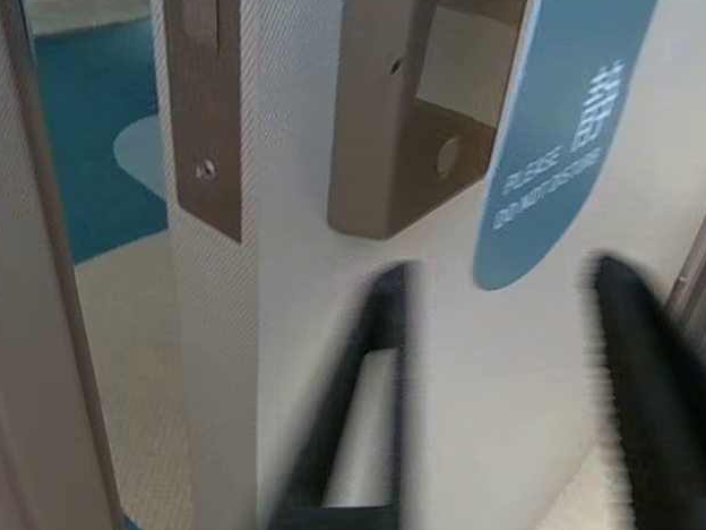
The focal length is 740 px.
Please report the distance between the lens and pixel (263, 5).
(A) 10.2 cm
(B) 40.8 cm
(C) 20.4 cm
C
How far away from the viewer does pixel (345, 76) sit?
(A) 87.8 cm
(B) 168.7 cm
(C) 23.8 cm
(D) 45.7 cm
C
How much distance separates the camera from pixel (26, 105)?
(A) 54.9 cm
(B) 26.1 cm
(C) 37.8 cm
B
